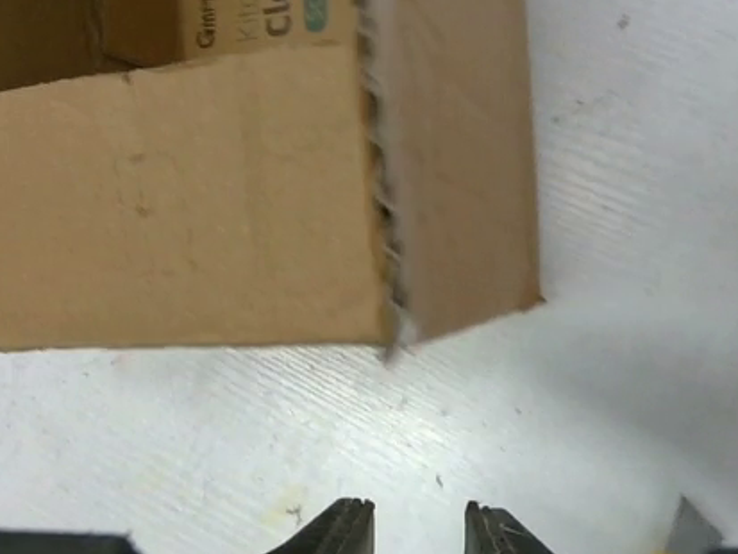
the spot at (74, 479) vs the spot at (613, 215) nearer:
spot at (613, 215)
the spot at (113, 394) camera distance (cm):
30.4
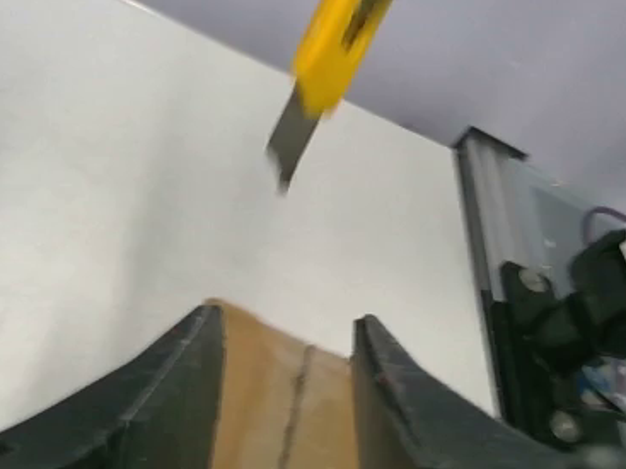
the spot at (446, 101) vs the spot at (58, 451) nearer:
spot at (58, 451)
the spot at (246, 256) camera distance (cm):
53.6
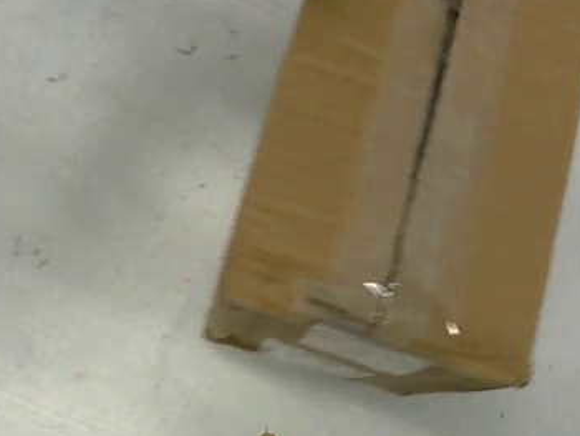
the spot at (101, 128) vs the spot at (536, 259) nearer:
spot at (536, 259)
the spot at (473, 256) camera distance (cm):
23.2
